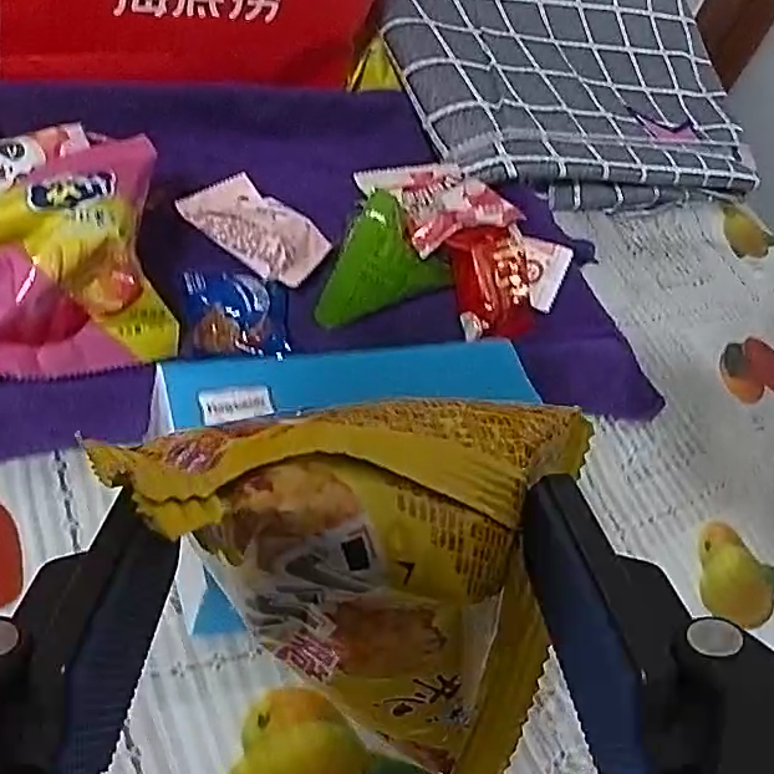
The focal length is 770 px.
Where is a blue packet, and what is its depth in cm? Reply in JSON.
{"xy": [235, 314], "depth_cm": 34.7}
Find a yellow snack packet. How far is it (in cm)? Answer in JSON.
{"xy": [360, 539], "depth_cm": 9.4}
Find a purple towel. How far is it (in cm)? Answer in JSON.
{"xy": [298, 141], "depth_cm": 46.5}
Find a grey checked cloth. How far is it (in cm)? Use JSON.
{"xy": [553, 67], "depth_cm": 53.6}
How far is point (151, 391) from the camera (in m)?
0.291
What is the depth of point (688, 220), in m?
0.561
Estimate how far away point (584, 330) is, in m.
0.392
